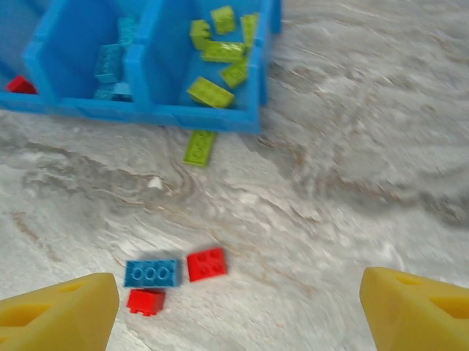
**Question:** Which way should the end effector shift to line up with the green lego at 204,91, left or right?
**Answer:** left

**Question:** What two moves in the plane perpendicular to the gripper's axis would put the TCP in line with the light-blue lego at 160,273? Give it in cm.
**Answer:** 8.8 left, 17.4 down

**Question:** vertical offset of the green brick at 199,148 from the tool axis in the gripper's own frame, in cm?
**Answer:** 6.3 down

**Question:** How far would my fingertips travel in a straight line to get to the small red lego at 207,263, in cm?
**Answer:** 24.9

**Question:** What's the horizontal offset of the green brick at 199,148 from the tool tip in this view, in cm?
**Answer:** 5.0 left

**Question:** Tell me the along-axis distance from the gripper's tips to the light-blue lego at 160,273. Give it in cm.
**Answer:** 18.3

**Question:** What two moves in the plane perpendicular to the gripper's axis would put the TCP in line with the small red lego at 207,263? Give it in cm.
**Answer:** 3.2 left, 16.1 down

